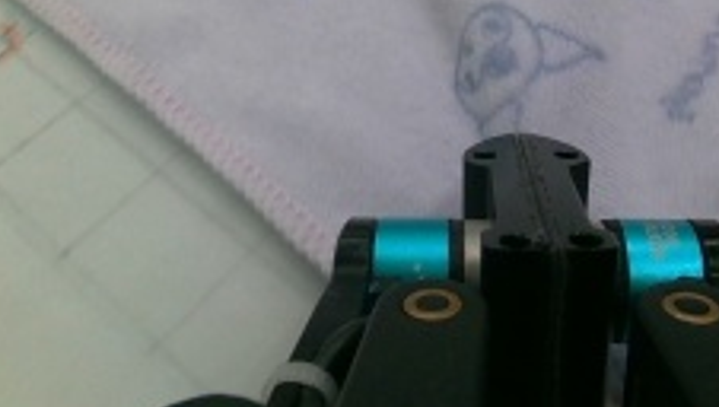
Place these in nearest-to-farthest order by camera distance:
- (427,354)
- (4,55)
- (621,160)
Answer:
(427,354) → (621,160) → (4,55)

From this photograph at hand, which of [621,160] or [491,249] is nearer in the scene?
[491,249]

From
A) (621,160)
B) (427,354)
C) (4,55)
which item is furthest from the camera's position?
(4,55)

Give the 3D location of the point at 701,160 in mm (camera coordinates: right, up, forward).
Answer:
(57, 7, 109)

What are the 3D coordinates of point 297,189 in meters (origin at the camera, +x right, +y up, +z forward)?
(-0.010, 0.003, 0.121)

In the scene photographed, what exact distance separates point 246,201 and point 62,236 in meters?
0.031

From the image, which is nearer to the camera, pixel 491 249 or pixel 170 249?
pixel 491 249

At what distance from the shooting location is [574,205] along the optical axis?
83 mm

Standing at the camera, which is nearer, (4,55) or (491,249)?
(491,249)

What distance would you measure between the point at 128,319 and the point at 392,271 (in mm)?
51

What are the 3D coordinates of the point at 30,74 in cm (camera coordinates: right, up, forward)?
(-6.2, 2.5, 14.0)

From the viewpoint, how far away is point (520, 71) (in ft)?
0.400

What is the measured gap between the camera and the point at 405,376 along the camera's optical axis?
0.204ft

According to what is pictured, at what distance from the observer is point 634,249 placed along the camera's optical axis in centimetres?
8.0

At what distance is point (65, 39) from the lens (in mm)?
144

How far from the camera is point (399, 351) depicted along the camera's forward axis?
0.215 feet

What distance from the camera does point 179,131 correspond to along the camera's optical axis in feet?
0.427

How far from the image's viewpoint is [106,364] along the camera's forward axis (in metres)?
0.112

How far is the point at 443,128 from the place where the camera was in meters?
0.118

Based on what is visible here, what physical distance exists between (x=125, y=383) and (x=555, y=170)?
71 millimetres

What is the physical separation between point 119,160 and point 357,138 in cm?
4.5

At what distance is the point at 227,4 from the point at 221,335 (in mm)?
70

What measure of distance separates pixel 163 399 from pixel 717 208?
90mm
